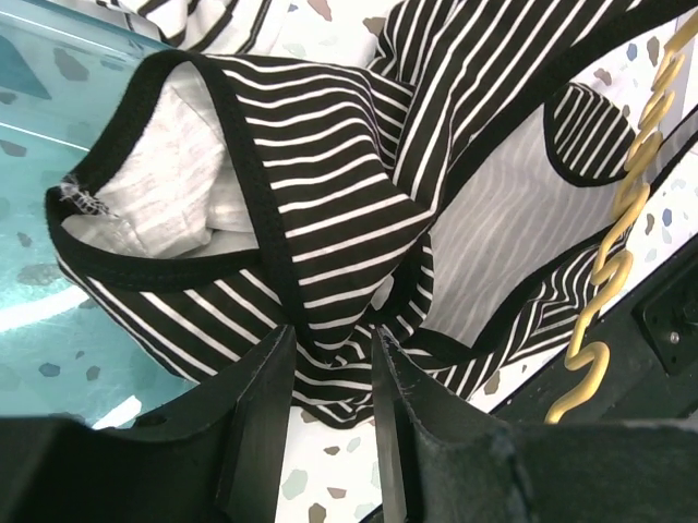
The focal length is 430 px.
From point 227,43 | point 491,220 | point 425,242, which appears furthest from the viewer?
point 491,220

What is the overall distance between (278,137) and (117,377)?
0.17 meters

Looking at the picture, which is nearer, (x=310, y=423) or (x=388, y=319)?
(x=388, y=319)

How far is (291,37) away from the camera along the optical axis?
10.59 inches

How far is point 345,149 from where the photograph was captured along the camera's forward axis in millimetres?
162

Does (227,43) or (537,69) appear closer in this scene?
(537,69)

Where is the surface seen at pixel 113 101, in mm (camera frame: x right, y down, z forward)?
(-117, -79, 203)

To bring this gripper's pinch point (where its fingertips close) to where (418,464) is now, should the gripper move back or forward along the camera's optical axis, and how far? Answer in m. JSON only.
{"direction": "back", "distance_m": 0.100}

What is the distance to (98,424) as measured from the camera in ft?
0.77

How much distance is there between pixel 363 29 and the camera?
11.19 inches

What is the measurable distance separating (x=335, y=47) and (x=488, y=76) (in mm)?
137

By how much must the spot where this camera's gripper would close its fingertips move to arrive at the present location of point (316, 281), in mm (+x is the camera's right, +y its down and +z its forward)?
(-6, -18, 11)

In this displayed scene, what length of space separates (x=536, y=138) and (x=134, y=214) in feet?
0.81

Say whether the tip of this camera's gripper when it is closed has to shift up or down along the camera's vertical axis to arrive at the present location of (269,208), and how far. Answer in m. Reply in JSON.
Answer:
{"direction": "up", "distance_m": 0.045}

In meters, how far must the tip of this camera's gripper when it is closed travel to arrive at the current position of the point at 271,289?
0.03

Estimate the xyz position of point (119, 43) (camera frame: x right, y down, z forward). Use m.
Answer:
(-0.092, -0.086, 0.163)

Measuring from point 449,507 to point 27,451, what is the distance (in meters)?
0.04

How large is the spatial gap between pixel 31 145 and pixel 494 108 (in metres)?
0.24

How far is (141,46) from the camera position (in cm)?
16.5

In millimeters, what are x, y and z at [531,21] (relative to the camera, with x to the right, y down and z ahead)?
(71, -99, 171)

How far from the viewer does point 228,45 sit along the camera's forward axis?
24.9 cm

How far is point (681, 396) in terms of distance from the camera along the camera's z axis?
1.188 ft

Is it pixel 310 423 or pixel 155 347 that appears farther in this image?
pixel 310 423

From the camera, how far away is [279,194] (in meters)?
0.15

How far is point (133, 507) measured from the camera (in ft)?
0.14

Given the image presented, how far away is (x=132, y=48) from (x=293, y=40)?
0.13m

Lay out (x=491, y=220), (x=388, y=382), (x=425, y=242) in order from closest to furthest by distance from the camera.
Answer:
(x=388, y=382), (x=425, y=242), (x=491, y=220)
